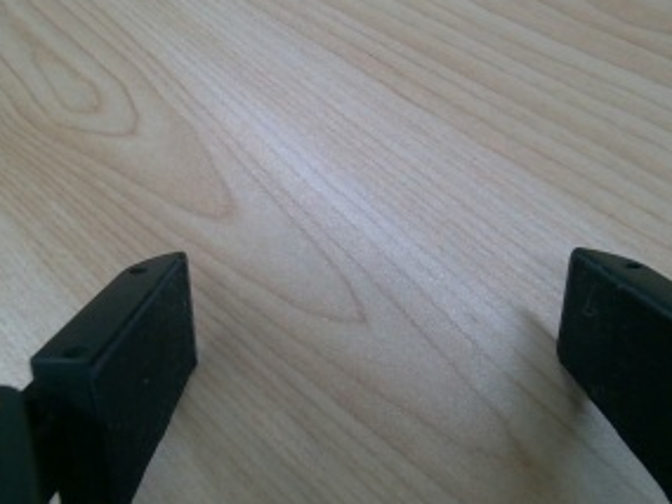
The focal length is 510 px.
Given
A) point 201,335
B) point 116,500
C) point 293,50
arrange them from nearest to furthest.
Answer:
point 116,500, point 201,335, point 293,50

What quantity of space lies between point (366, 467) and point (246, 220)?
6.1cm

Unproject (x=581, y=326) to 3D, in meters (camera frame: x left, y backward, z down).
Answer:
(-0.041, -0.087, 0.013)

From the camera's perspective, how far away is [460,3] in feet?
0.523

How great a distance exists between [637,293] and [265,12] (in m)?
0.132

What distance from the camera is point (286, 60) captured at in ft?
0.483

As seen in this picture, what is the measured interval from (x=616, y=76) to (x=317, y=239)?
0.332ft

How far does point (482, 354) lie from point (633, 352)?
0.038 meters

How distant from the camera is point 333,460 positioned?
0.328 ft

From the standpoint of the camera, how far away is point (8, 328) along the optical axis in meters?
0.110

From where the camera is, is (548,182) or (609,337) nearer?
(609,337)

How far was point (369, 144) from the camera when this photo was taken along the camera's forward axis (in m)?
0.134

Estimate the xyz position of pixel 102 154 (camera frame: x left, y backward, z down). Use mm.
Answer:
(60, -131, -25)

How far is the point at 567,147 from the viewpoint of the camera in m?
0.135

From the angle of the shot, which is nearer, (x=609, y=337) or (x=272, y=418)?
(x=609, y=337)

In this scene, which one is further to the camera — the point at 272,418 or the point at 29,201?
the point at 29,201

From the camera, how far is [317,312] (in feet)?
0.372

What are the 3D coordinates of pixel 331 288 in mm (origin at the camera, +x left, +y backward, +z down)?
(1, -116, 8)

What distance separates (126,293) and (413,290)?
0.064 m

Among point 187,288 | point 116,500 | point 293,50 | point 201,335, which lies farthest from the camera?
point 293,50

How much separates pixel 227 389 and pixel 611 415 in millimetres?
70

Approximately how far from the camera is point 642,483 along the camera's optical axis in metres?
0.099

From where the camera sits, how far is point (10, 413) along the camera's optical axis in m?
0.056
